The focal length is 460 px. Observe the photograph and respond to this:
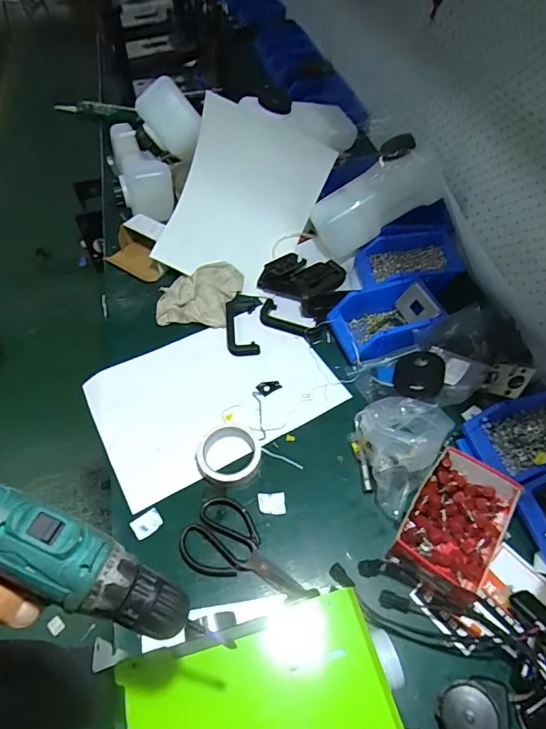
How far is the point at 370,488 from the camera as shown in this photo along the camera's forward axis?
0.670 meters

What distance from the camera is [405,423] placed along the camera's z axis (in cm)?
71.0

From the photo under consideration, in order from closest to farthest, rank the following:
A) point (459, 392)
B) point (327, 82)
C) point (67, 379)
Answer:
point (459, 392) < point (327, 82) < point (67, 379)

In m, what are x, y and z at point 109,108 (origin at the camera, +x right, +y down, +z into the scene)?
(-0.448, -0.702, 1.247)

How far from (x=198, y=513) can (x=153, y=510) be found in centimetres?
6.5

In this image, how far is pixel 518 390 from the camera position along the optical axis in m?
0.729

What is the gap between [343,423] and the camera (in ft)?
2.479

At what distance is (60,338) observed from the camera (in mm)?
1800

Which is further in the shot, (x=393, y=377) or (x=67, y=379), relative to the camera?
(x=67, y=379)

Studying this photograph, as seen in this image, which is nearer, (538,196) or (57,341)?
(538,196)

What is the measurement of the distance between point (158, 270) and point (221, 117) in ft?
1.120

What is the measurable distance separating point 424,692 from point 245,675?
0.249 metres

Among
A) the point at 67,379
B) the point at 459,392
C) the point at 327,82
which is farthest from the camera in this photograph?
the point at 67,379

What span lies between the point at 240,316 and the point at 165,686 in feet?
1.998

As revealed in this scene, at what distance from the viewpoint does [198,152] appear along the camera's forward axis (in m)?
1.042

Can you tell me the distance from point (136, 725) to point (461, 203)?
0.970 meters

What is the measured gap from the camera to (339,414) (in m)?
0.766

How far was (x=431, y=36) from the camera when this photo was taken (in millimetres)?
968

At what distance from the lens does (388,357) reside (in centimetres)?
81.3

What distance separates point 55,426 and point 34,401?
0.123 metres

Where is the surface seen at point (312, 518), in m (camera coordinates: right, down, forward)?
(0.057, 0.221, 0.652)

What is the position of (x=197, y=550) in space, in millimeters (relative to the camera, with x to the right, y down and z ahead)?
(-105, 257, 631)

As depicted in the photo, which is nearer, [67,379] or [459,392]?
[459,392]
